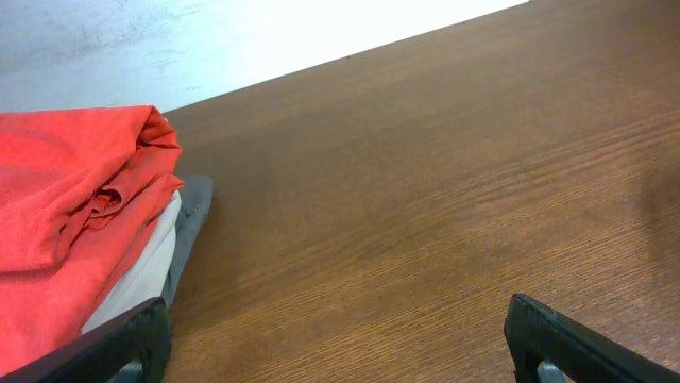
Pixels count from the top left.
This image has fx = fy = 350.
### Is the red garment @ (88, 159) still farther away than 8 inches along the line the tool tip is pointing?
no

### What lateral offset do the fingertips have to make up to be aligned with the cloth @ (140, 283)?
5.5 inches left

### Which direction, left or right, aligns the end effector with the red garment?
left

### how far do I still have to push forward to be even with the cloth @ (140, 283)
around 4.6 inches

